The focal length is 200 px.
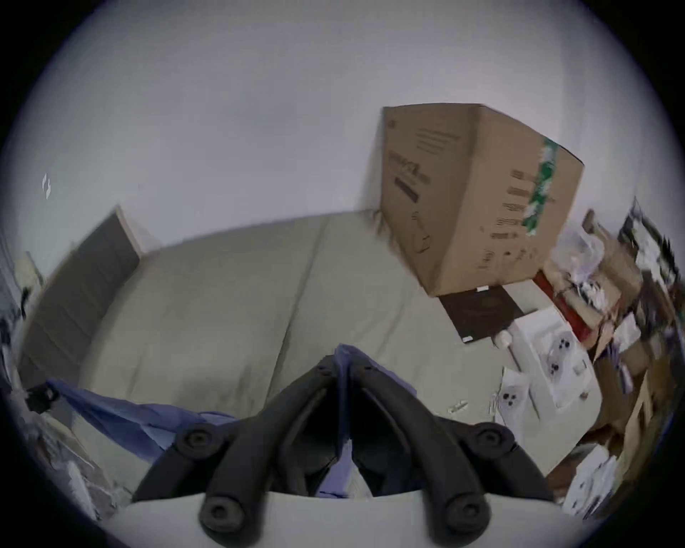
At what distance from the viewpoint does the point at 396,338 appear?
0.459 m

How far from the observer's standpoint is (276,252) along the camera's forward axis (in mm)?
750

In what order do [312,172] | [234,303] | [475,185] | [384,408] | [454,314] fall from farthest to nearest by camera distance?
[312,172]
[234,303]
[454,314]
[475,185]
[384,408]

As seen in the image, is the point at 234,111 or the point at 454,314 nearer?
the point at 454,314

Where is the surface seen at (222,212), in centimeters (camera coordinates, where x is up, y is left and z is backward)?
(31.5, 60.7, -88.0)

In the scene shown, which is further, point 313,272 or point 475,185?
point 313,272

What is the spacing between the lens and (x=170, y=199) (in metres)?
0.761

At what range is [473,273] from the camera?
49.9cm

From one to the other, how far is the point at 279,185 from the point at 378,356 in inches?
32.30

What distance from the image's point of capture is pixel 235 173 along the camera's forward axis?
0.769 m

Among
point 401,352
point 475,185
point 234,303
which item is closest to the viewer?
point 475,185

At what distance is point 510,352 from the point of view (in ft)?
1.234

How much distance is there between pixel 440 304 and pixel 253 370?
51.5 centimetres

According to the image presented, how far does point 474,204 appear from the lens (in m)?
0.356

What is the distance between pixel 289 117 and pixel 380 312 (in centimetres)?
81.6

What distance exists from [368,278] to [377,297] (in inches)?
2.99

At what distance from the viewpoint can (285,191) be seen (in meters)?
0.875

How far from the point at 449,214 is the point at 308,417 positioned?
467 mm

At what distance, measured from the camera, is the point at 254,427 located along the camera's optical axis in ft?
0.166

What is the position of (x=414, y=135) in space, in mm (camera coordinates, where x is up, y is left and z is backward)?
(410, -211, -483)

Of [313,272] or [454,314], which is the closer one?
[454,314]

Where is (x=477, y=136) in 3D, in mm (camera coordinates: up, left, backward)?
(252, -245, -258)

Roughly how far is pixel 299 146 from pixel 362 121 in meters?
0.292
